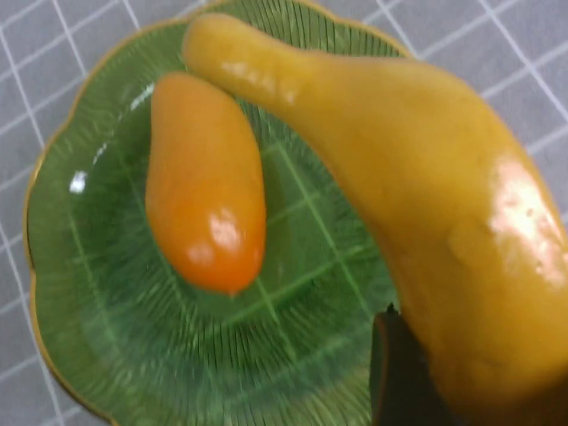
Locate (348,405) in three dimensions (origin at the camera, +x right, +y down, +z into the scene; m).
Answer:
(0.032, 0.096, 0.267)

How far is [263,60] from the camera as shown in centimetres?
10.3

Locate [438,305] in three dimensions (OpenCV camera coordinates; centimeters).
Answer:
(2.6, 1.6, 9.2)

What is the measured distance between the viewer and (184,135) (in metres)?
0.270

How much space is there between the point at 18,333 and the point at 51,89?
0.578 ft

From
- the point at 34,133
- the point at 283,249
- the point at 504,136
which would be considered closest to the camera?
the point at 504,136

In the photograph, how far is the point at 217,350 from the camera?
0.994 ft

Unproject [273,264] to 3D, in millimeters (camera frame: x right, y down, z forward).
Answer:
(-6, 29, 302)

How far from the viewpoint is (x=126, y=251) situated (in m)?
0.335

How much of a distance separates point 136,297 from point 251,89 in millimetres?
249

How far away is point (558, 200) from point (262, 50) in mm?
243

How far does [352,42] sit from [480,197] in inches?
9.43

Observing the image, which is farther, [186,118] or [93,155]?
[93,155]

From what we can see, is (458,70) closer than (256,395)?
No

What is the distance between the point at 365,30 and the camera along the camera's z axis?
0.300m

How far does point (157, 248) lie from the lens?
1.108 ft

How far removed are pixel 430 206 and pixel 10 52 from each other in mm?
418

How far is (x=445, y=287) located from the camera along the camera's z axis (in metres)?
0.090

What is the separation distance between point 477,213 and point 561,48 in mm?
275

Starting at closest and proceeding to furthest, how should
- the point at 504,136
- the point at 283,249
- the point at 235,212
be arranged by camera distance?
the point at 504,136
the point at 235,212
the point at 283,249

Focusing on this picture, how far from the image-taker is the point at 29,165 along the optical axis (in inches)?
15.03

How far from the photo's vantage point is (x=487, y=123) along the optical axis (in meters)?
0.091

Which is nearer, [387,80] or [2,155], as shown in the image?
[387,80]
